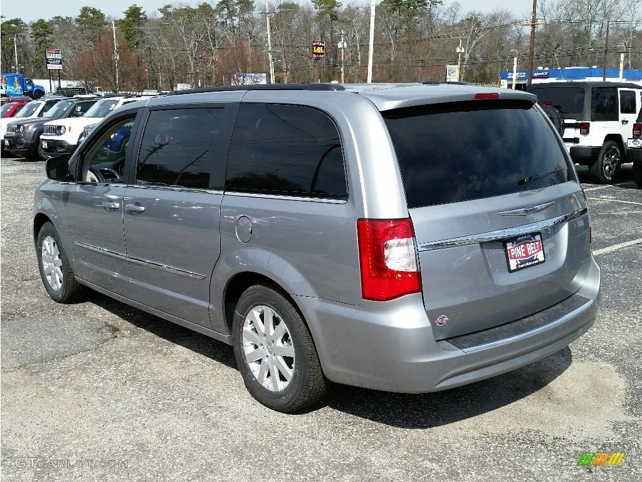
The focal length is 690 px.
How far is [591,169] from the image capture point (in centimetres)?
1412

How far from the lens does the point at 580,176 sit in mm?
15492

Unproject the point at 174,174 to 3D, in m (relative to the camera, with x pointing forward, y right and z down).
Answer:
(4.46, -0.94, -0.43)

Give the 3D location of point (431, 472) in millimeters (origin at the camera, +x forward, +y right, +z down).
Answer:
(3283, 522, 1095)

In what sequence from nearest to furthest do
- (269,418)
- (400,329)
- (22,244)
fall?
(400,329) < (269,418) < (22,244)

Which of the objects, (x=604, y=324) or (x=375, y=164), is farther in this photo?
(x=604, y=324)

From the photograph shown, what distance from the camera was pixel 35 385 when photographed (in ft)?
14.4

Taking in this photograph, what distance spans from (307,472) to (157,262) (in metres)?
1.88

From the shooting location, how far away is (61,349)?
502 cm

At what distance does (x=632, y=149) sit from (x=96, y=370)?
11490 mm

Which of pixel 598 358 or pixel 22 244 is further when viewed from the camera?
pixel 22 244

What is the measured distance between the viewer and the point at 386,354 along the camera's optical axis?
329 centimetres

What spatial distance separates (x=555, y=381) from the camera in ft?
14.1

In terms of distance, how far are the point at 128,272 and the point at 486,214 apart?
267cm

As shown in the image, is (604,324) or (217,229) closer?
(217,229)

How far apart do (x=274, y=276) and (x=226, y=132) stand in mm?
1005

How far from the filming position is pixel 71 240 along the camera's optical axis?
5621mm

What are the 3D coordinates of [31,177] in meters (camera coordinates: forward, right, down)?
(17.30, -7.24, -1.59)

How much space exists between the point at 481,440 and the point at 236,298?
1.60 m

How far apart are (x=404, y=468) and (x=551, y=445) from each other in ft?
2.61

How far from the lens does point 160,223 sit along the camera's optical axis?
4.46m

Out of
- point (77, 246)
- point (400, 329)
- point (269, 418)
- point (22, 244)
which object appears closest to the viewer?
point (400, 329)

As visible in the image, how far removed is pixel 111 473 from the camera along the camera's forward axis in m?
3.32
